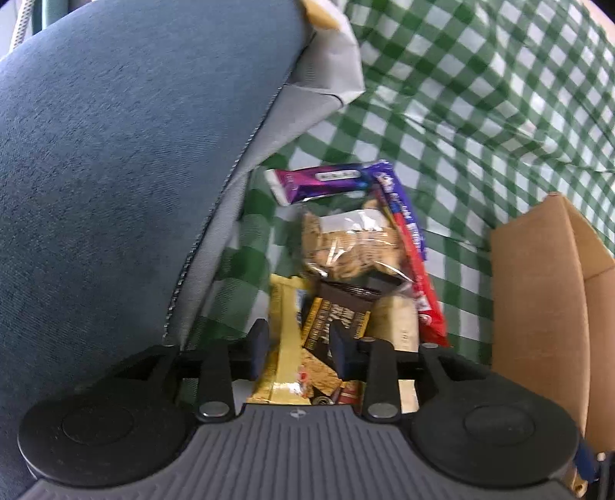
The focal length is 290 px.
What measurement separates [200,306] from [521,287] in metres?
0.35

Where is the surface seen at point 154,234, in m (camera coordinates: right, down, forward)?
(-0.067, -0.011, 0.119)

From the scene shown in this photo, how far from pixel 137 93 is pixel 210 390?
0.12 metres

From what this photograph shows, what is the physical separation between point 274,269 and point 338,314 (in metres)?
0.07

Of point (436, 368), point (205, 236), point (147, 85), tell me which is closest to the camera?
point (436, 368)

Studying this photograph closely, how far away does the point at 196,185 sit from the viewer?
0.500 ft

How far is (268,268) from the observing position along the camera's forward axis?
0.713 feet

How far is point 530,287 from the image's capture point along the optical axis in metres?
0.26

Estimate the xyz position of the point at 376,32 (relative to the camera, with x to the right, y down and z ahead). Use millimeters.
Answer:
(113, -334, 315)

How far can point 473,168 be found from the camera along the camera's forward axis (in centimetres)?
39.3

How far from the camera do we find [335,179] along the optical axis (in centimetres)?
28.5

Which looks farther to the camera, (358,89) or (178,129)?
(358,89)

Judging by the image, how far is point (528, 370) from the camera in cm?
21.8

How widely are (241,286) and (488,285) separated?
0.31 meters

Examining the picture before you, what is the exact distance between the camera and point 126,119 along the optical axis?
8.9 centimetres

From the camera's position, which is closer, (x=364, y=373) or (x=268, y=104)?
(x=364, y=373)

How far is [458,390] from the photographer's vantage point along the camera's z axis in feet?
0.20
